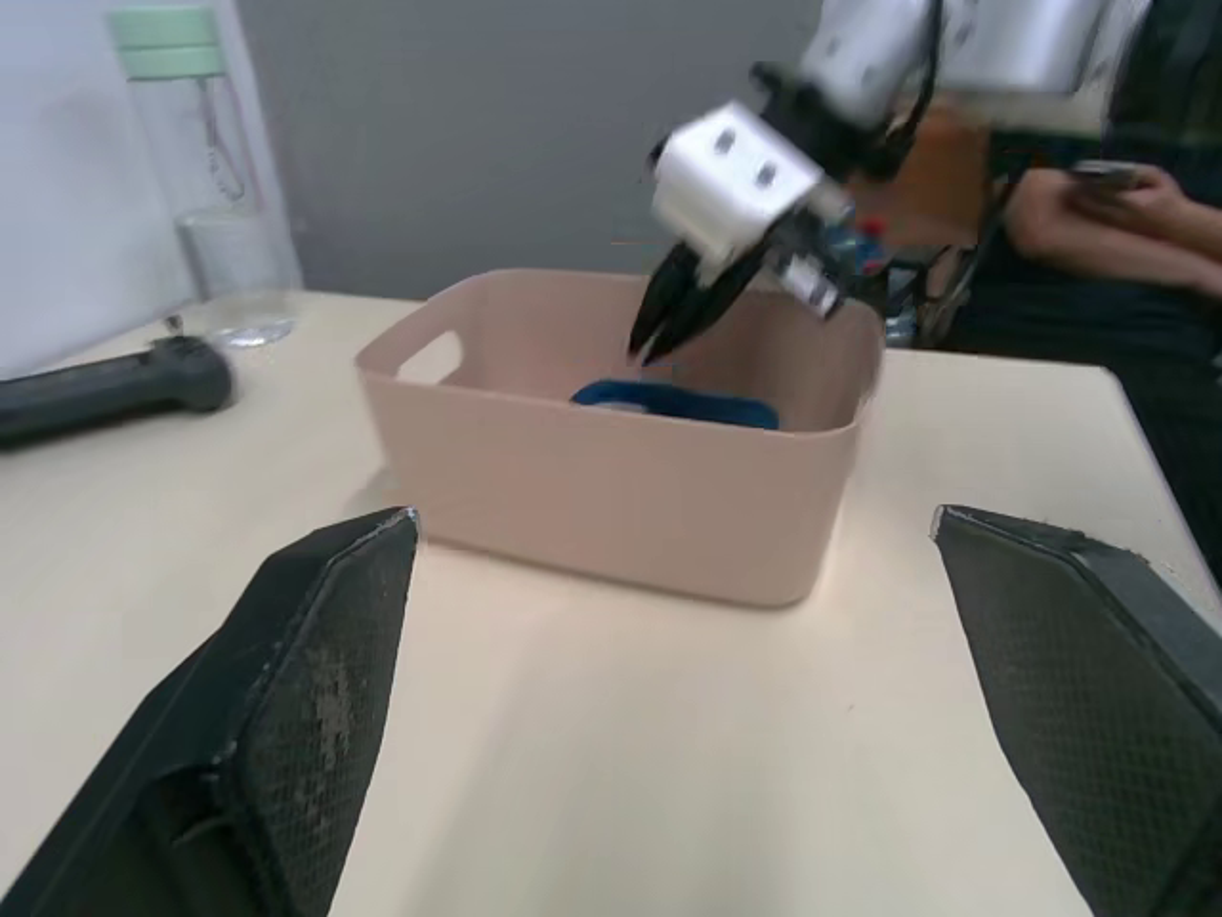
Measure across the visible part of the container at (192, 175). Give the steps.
True size ≈ 7.4 cm
Edge pixels: (160, 185), (250, 160)
Size in pixels = sqrt((250 - 160)^2 + (185 - 160)^2) = 93 px
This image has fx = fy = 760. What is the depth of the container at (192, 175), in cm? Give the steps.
Distance = focal length * true size / size in pixels = 760 * 7.4 / 93 = 60.5 cm
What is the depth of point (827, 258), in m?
0.319
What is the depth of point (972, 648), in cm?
9.5
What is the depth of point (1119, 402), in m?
0.509
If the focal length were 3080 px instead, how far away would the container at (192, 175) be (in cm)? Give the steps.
Distance = focal length * true size / size in pixels = 3080 * 7.4 / 93 = 245.1 cm
